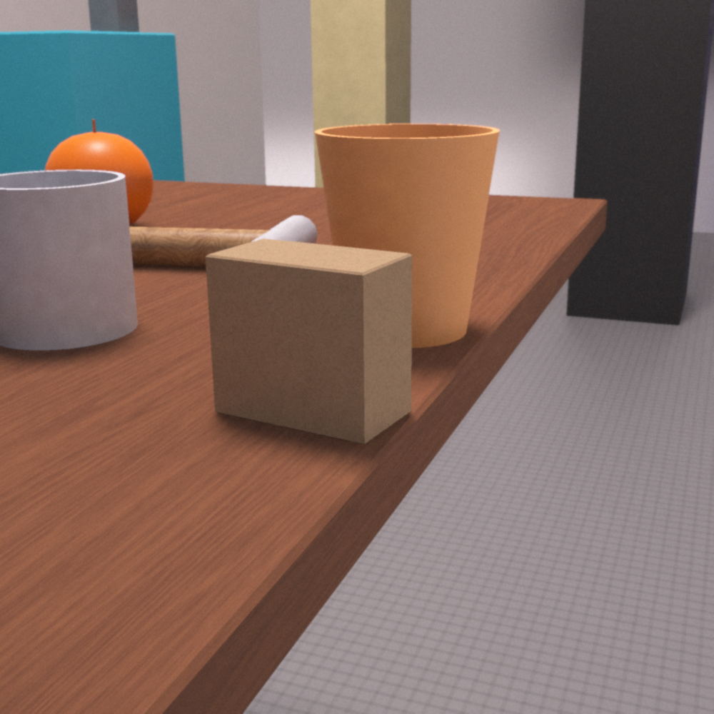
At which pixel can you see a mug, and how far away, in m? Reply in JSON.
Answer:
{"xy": [65, 260], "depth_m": 0.438}

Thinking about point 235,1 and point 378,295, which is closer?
point 378,295

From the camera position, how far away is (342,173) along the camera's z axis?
1.387 ft

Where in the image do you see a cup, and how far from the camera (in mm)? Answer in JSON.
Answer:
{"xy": [414, 208], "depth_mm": 416}

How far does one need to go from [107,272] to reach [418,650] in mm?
1100

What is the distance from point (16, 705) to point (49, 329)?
0.267m

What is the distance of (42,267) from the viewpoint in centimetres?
43.6

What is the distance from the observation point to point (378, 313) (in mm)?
330

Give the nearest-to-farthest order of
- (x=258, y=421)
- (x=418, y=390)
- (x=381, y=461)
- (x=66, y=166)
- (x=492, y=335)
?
(x=381, y=461), (x=258, y=421), (x=418, y=390), (x=492, y=335), (x=66, y=166)

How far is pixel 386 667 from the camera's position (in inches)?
54.37

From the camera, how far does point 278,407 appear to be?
1.150ft

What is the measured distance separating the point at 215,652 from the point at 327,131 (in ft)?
0.968

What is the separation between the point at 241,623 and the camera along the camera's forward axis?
0.236m

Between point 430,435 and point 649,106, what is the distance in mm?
2779

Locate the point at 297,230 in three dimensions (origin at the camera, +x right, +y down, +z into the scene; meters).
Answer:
(-0.039, -0.082, 0.615)

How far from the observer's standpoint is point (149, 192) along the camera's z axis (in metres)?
0.737

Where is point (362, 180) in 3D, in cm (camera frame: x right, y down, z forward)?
(0.2, -7.8, 41.7)

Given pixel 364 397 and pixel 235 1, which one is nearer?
pixel 364 397

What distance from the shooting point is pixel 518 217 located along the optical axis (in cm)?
79.0
